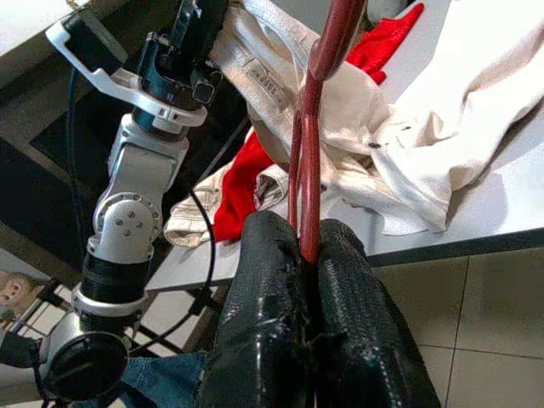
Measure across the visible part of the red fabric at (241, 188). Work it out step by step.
Actual size: about 5.7 cm
Edge pixels: (222, 181), (252, 193)
Size in pixels = sqrt((252 - 222)^2 + (193 - 181)^2) = 32 px
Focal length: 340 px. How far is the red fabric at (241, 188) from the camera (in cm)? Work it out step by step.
Distance = focal length * actual size / size in pixels = 340 * 5.7 / 32 = 60.6 cm
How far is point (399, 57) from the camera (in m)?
0.570
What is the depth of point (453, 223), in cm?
24.0
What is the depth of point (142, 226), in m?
0.293
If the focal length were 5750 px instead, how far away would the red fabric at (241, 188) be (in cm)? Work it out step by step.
Distance = focal length * actual size / size in pixels = 5750 * 5.7 / 32 = 1024.2 cm
